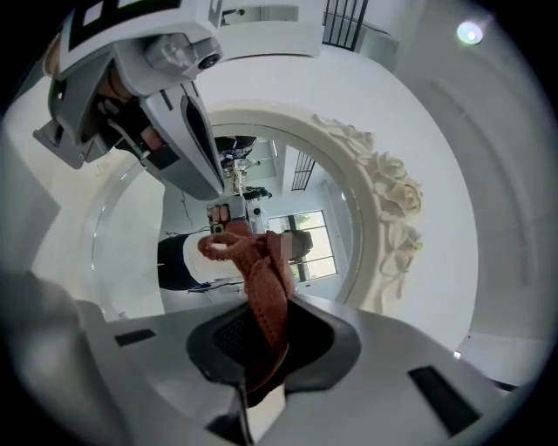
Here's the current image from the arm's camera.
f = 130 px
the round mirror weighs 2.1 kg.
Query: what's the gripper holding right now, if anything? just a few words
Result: a reddish-brown cloth
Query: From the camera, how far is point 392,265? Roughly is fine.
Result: About 4 inches.
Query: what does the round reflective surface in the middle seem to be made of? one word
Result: glass
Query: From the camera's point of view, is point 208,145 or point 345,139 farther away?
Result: Point 345,139, by depth.
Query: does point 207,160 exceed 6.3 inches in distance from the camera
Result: nope
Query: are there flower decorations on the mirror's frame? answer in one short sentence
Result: yes, there are flowers on the frame.
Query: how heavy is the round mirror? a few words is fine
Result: 2.1 kg
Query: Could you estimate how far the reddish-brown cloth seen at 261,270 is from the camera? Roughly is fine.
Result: Its depth is about 4 inches.
